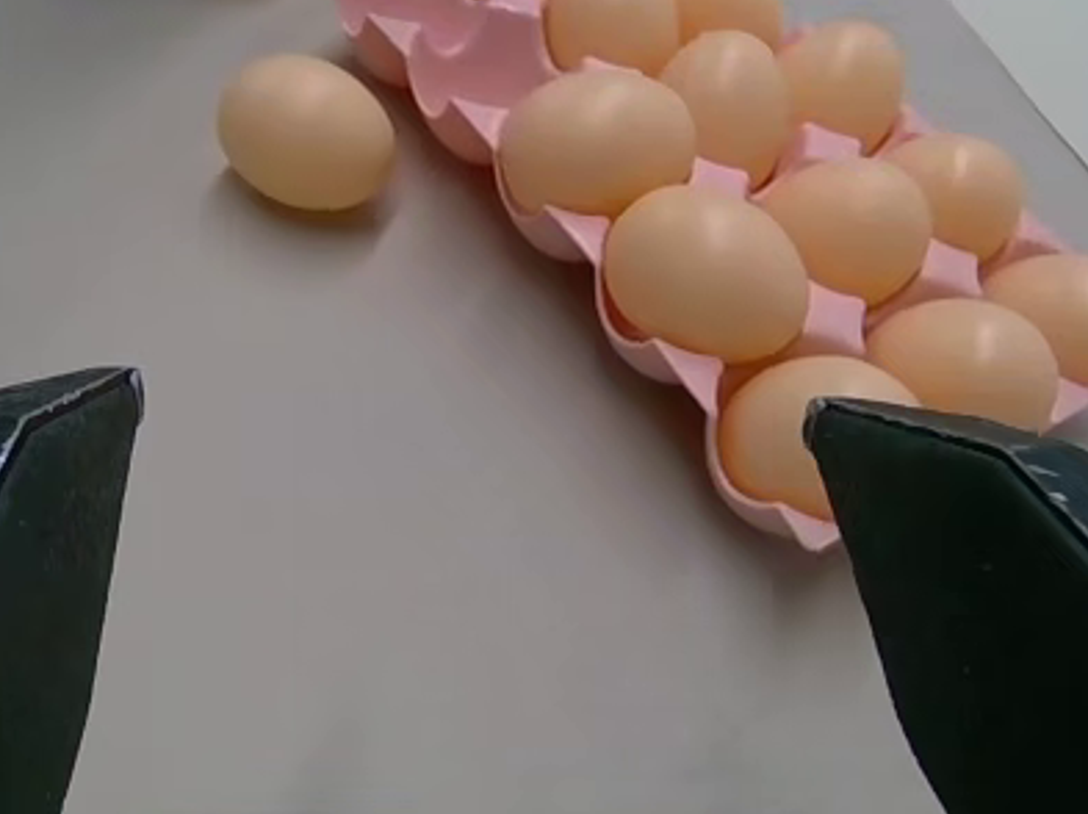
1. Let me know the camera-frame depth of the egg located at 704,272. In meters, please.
0.245
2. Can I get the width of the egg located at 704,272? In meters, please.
0.047
